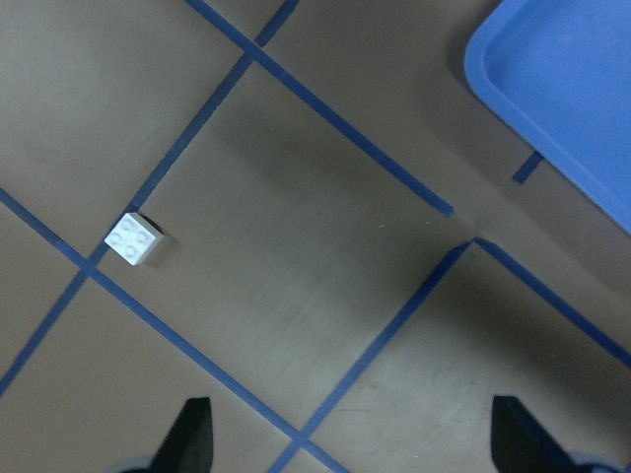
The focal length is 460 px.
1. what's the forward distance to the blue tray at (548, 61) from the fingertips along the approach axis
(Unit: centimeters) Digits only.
22.9
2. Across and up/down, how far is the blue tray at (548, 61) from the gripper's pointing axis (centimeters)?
right by 17.5 and up by 17.8
